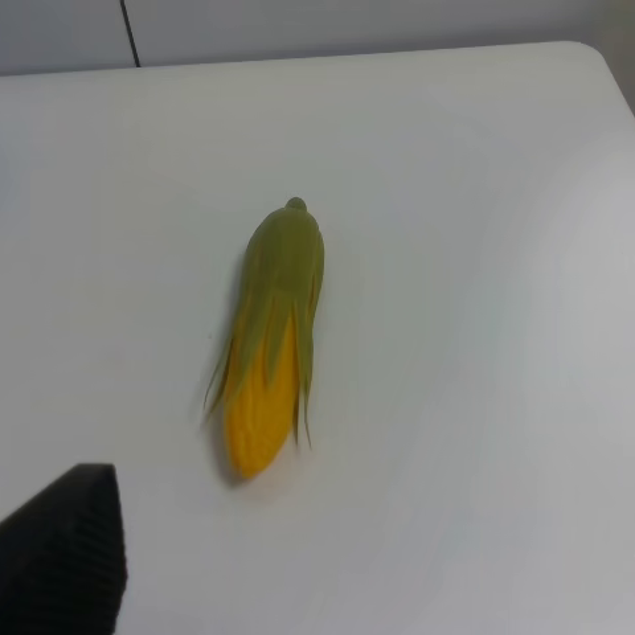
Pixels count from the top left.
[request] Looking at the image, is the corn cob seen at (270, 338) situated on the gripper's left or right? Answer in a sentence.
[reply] From the hand's current position, the corn cob seen at (270, 338) is to the left.
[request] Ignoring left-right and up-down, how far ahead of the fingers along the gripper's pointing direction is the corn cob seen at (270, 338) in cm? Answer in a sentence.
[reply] Counting only the direction the gripper points, the corn cob seen at (270, 338) is ahead of the jaw tips by 29.6 cm.
